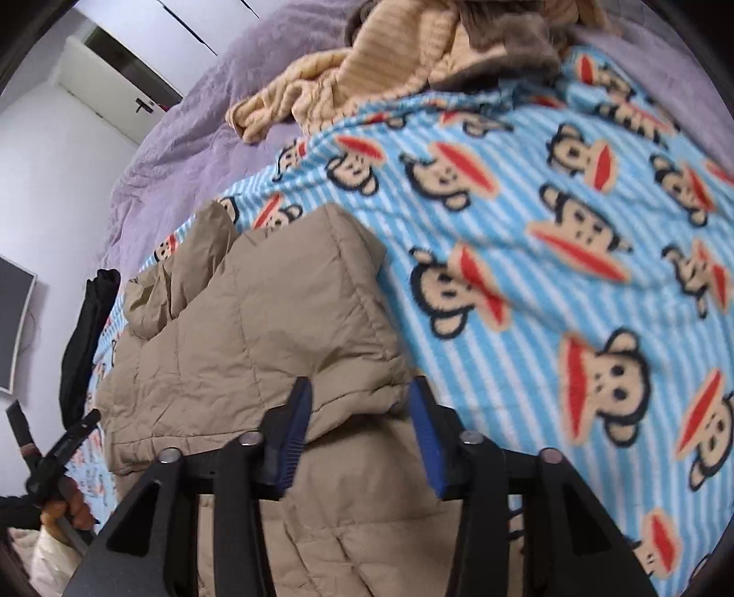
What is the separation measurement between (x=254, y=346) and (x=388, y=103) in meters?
0.288

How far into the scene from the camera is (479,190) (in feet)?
0.618

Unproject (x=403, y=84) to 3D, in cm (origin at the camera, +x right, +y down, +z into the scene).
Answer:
(6.2, -32.4, 29.9)

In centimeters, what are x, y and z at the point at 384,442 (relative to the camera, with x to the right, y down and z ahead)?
(1.4, 7.4, 15.0)

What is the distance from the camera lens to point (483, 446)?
7.0cm

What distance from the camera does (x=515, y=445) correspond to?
139mm

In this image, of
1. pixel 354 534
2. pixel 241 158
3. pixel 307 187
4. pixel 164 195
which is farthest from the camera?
pixel 164 195

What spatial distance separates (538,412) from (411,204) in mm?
179

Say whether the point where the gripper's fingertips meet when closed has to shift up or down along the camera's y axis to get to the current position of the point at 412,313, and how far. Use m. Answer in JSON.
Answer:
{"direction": "up", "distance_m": 0.036}

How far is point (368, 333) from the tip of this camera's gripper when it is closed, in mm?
50

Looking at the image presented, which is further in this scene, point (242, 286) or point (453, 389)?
point (242, 286)

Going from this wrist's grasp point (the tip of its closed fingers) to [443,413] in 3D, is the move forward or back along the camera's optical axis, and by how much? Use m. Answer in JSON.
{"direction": "back", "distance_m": 0.041}

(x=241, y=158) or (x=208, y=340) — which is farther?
(x=241, y=158)

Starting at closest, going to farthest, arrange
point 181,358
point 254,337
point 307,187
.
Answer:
point 254,337 → point 181,358 → point 307,187

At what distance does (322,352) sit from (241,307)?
8.5 centimetres

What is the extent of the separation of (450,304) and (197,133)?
2.502 ft

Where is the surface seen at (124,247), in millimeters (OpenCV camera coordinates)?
(-667, -189, 578)

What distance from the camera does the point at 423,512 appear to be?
0.130 m

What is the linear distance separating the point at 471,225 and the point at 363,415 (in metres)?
0.144

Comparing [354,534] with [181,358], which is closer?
[354,534]

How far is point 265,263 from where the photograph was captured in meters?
0.219

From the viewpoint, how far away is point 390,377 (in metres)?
0.157

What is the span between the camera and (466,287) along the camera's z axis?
19.1 cm

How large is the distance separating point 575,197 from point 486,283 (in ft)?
0.337

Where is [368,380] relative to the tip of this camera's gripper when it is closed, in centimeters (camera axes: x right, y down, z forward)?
(0.4, 0.1, 2.5)

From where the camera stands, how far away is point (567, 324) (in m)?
0.135

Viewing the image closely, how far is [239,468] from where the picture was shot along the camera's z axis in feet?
0.205
